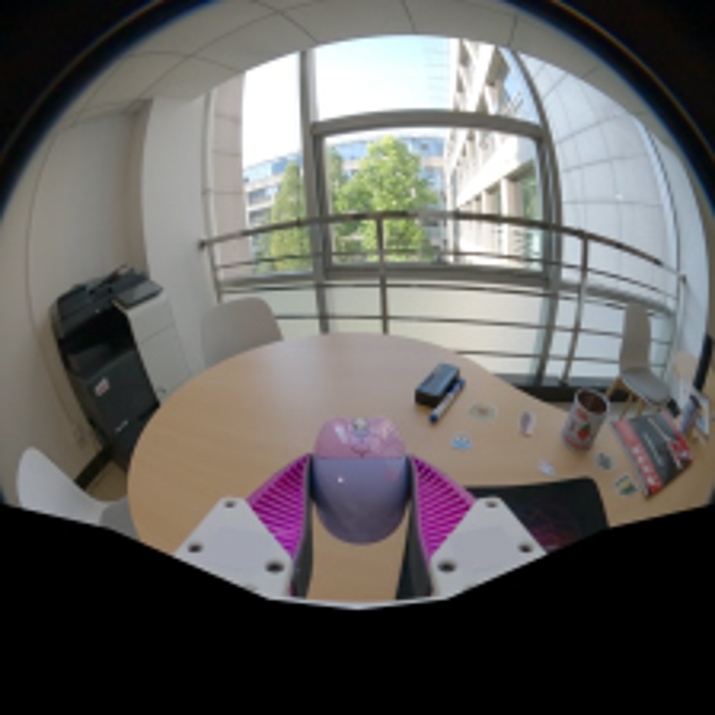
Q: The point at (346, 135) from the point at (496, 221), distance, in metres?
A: 1.08m
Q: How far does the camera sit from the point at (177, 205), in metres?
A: 1.46m
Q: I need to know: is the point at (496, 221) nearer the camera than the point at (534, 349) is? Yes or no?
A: yes
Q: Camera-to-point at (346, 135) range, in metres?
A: 1.36m
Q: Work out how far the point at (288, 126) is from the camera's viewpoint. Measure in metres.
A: 1.39m
